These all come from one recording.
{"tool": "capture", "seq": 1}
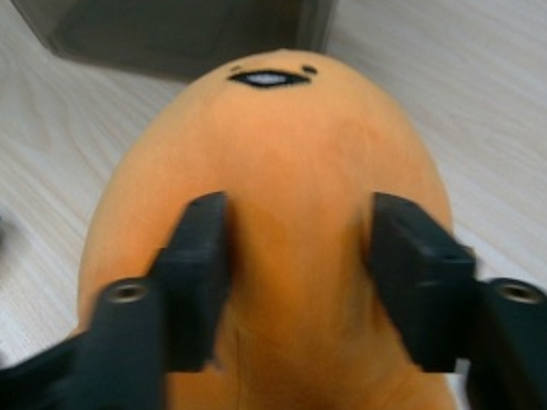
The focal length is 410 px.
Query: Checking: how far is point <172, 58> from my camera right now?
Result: 26.5 centimeters
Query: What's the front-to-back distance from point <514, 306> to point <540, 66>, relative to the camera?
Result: 21.7 centimeters
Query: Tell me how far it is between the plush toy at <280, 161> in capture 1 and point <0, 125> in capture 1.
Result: 22.9 centimeters
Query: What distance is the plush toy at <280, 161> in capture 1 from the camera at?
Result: 9.5 centimeters
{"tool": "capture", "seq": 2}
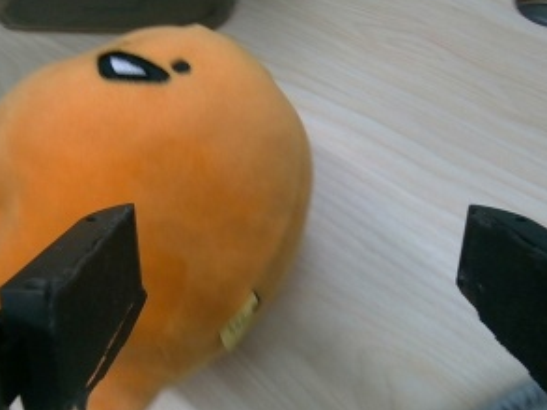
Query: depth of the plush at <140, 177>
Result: 11.0 centimeters
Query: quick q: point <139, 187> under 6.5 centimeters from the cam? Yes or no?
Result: no
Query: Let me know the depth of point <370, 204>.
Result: 21.0 centimeters
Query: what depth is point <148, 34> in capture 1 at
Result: 24.7 centimeters
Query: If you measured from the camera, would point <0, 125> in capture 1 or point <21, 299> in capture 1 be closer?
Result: point <21, 299> in capture 1
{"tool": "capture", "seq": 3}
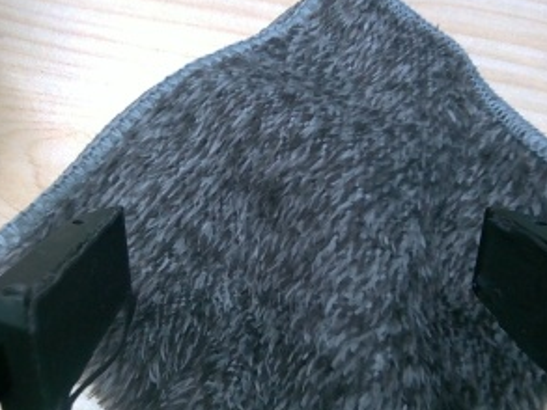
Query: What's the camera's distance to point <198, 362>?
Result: 10.0 centimeters
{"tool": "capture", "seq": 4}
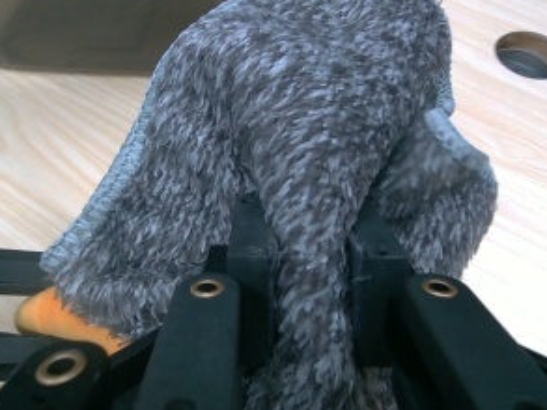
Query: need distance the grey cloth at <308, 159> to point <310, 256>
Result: 1.9 centimeters
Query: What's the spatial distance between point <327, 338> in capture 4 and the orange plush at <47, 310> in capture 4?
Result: 8.2 centimeters
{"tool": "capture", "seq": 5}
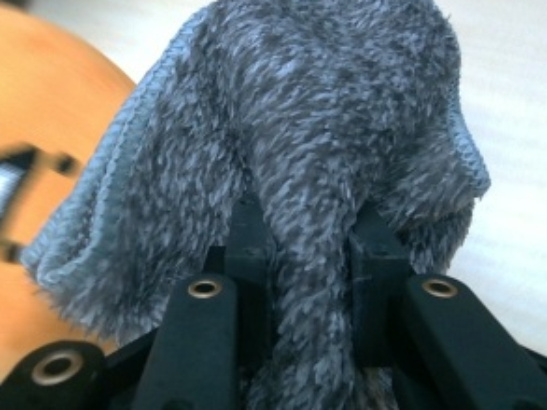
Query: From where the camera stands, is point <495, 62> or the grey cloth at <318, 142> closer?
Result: the grey cloth at <318, 142>
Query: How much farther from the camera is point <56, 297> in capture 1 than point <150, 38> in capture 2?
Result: 6.2 centimeters
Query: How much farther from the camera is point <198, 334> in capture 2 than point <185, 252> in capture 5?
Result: 4.0 centimeters
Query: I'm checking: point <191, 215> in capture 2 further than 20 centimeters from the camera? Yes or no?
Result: no
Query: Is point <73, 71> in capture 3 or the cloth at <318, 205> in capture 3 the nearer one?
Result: the cloth at <318, 205> in capture 3
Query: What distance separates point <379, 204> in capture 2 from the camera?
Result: 20.9 centimeters
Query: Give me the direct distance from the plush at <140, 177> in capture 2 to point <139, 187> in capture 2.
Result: 0.4 centimeters
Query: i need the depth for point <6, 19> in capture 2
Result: 30.1 centimeters
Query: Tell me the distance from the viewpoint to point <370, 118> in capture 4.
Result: 8.6 centimeters
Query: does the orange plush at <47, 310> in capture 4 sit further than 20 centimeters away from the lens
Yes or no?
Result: no
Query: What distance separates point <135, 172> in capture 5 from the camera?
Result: 8.7 centimeters
